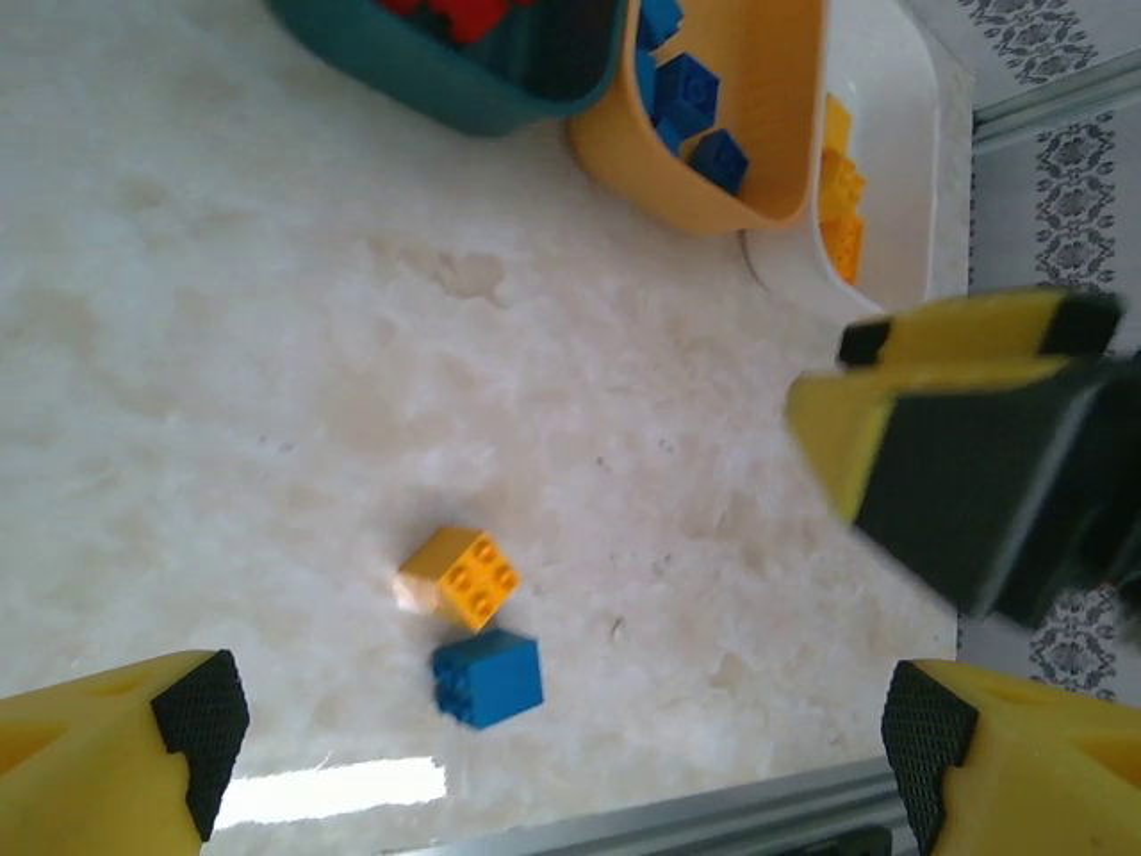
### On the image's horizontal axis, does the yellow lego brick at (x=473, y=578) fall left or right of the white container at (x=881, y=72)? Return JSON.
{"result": "left"}

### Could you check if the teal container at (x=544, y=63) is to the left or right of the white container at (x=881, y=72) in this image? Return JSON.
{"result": "left"}

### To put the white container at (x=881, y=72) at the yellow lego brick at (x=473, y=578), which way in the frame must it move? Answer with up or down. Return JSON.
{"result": "down"}

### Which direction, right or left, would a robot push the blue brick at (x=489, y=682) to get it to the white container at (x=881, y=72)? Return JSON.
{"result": "right"}

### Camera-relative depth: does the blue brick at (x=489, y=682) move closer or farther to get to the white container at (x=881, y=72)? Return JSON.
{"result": "farther"}

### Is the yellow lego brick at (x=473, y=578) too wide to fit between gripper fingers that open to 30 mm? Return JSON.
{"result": true}

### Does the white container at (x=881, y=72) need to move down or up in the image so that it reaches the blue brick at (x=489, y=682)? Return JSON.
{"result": "down"}

